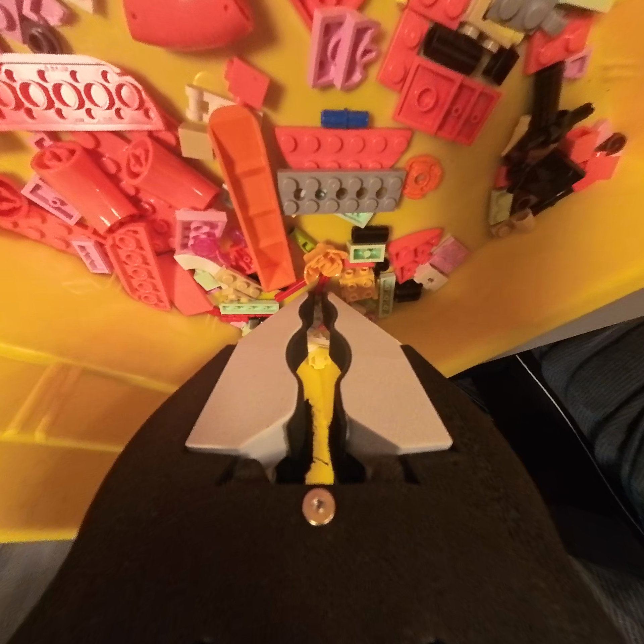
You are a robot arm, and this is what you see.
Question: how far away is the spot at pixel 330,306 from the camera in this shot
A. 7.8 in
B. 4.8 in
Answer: B.

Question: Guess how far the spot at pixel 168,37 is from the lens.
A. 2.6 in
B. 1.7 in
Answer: A.

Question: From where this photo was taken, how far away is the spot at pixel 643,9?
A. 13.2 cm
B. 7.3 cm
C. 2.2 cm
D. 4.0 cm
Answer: B.

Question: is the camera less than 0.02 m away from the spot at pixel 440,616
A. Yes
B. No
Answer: B.

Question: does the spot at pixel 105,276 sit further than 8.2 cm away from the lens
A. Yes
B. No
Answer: A.

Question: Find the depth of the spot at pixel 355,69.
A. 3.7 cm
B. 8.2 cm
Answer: B.

